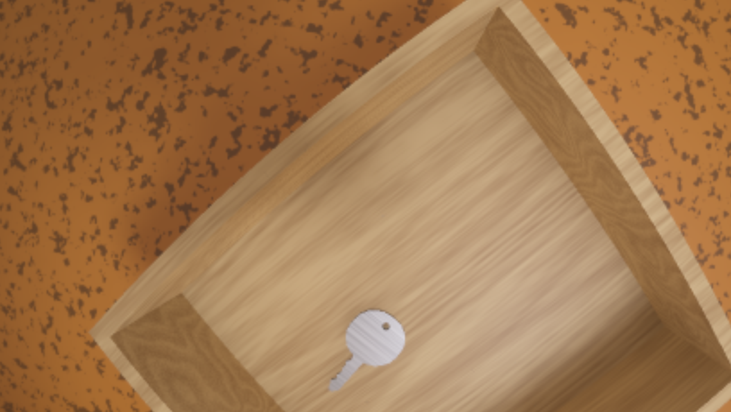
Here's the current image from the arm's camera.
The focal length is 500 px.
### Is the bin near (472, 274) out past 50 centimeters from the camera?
no

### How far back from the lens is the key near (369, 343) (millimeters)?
235 millimeters

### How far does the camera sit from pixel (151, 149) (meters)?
0.244 meters

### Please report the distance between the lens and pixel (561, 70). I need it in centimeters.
15.2 centimeters

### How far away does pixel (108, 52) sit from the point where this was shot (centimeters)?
24.2 centimeters

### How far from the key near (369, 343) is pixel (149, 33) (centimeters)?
19.8 centimeters

